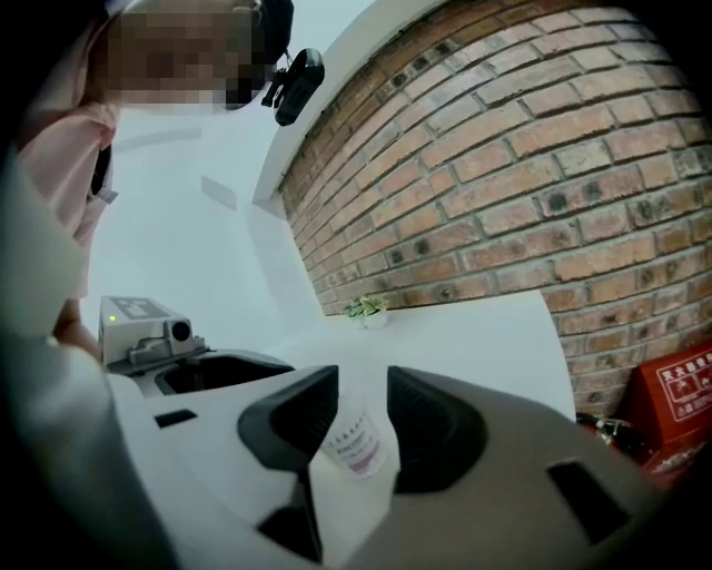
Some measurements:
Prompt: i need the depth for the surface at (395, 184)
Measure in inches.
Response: 14.6 inches

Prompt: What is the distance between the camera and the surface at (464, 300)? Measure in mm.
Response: 345 millimetres

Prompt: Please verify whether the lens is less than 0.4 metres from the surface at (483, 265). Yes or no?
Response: yes

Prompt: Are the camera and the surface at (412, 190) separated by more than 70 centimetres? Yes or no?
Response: no

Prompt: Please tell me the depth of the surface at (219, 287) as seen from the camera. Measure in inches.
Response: 24.8 inches

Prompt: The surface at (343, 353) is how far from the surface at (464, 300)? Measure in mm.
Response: 300 millimetres

